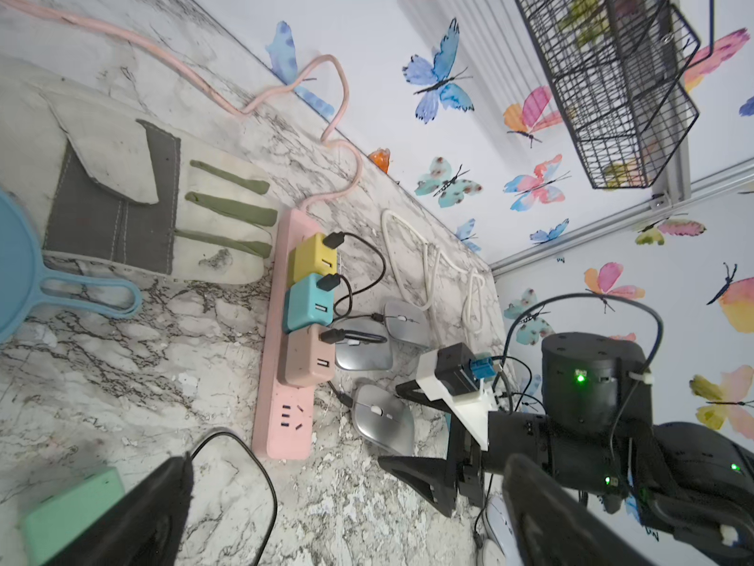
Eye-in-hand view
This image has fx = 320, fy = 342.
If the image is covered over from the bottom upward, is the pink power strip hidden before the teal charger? yes
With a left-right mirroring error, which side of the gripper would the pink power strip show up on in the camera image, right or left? right
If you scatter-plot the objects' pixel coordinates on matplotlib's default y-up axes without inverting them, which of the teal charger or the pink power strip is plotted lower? the teal charger
